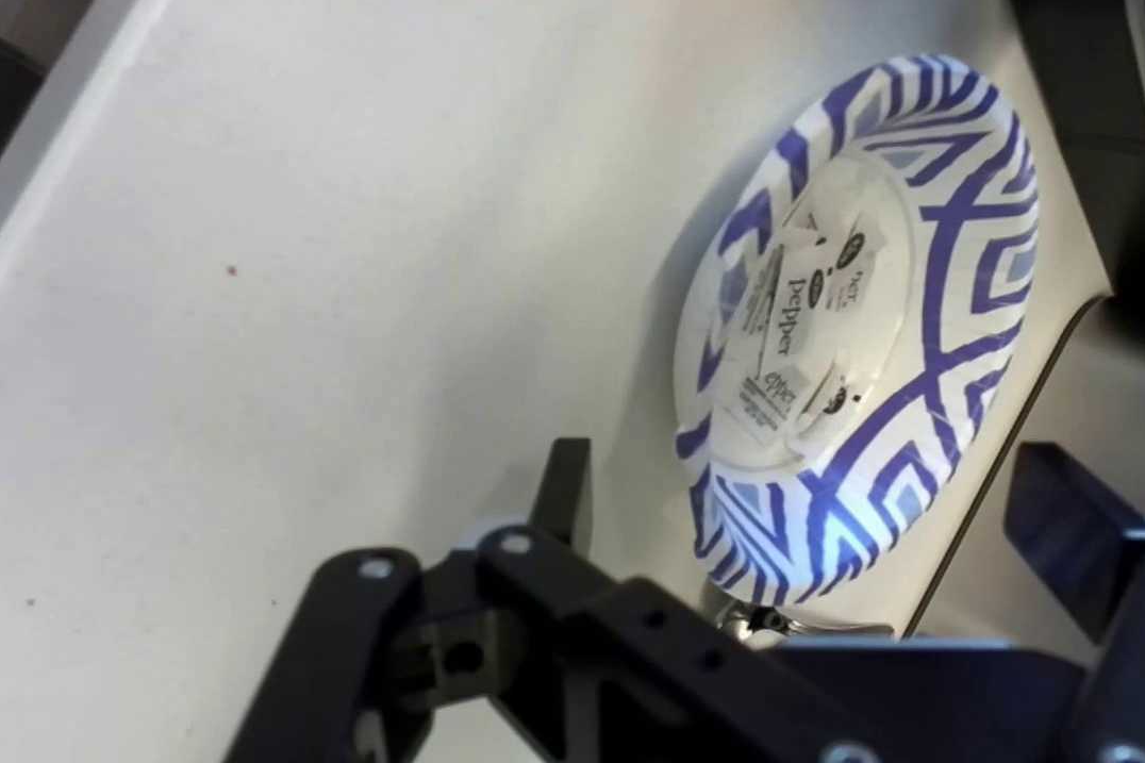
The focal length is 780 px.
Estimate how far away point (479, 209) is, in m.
0.154
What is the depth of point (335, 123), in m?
0.132
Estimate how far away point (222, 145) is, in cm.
12.2
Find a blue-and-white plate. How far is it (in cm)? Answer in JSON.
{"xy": [913, 131], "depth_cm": 20.4}
